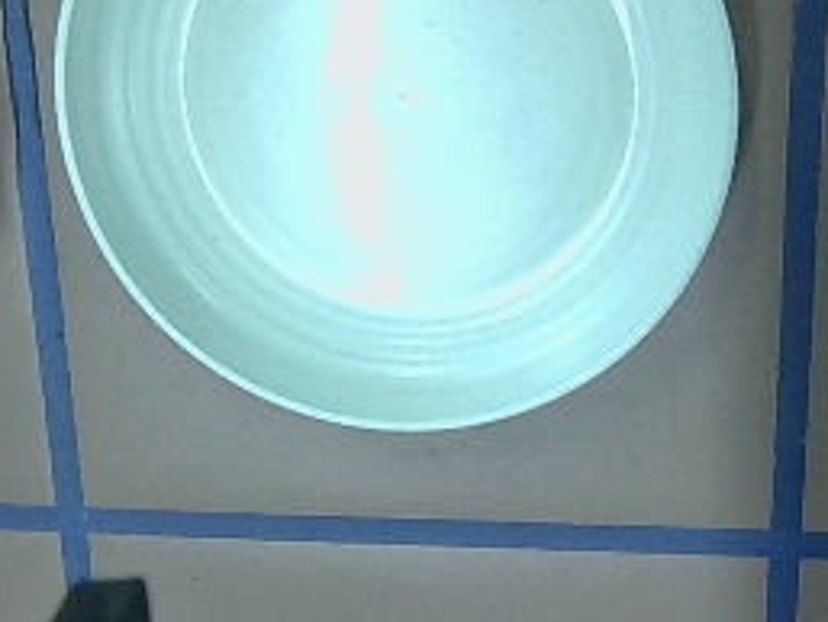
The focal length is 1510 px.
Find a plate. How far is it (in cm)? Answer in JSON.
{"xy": [394, 49], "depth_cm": 44.4}
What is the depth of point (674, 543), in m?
0.49
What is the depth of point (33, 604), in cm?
52.3
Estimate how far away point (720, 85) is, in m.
0.43
